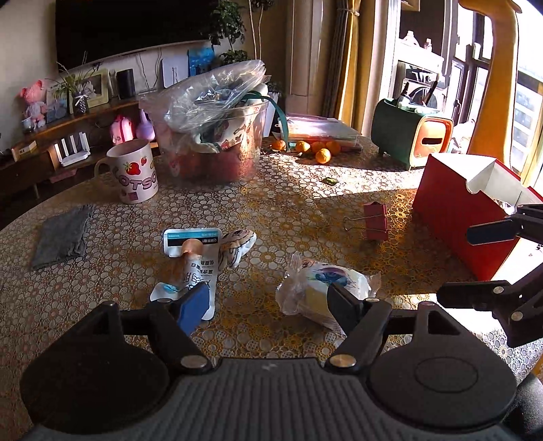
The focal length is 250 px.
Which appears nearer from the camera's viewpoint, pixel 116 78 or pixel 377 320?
pixel 377 320

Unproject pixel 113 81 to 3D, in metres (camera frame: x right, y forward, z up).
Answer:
(-1.094, 1.334, 1.023)

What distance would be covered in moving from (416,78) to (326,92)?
0.762 m

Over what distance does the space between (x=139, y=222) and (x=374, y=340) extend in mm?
376

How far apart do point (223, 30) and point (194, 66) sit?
0.382 metres

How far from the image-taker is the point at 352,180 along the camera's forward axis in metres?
0.470

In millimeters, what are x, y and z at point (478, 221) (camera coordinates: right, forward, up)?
(292, 266, 6)

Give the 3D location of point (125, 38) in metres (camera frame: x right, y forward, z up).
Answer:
(-0.955, 1.139, 1.252)

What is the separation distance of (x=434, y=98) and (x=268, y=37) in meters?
1.460

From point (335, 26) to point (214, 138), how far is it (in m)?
1.527

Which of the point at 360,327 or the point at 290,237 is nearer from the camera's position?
the point at 360,327

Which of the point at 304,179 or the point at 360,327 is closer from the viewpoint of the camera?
the point at 360,327

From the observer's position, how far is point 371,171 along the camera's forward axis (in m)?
0.510

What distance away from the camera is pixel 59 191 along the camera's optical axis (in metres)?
1.263

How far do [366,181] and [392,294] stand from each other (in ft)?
0.890

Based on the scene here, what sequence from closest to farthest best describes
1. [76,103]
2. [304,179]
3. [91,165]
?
[304,179] < [76,103] < [91,165]

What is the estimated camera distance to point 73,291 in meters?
0.246

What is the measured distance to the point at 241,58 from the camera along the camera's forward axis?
1467mm

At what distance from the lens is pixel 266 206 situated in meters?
0.397

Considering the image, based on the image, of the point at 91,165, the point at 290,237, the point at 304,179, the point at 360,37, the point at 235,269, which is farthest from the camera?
the point at 91,165

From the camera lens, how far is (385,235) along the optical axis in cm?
31.6

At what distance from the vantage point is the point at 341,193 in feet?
1.423

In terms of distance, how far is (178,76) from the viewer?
60.32 inches
